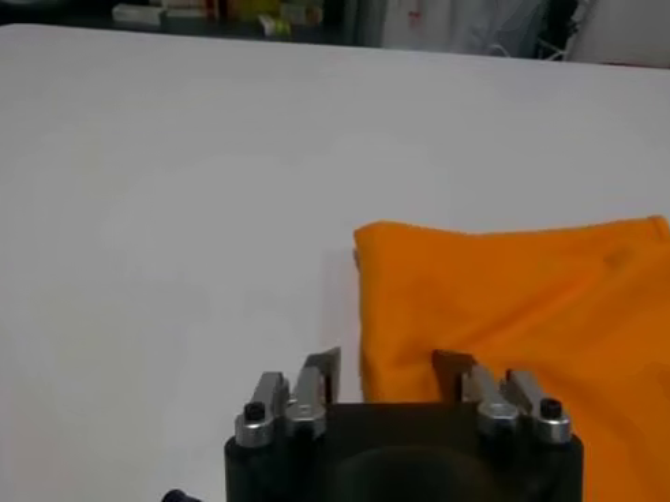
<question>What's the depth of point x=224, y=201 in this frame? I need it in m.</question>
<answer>Roughly 0.331m.</answer>
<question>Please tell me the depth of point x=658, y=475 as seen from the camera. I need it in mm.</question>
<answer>Roughly 226mm.</answer>
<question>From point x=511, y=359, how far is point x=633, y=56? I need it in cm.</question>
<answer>Roughly 235.6cm.</answer>
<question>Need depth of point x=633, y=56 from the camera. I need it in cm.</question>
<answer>Roughly 197.7cm.</answer>
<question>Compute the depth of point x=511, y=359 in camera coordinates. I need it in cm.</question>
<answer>Roughly 25.5cm.</answer>
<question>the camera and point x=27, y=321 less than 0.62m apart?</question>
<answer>Yes.</answer>
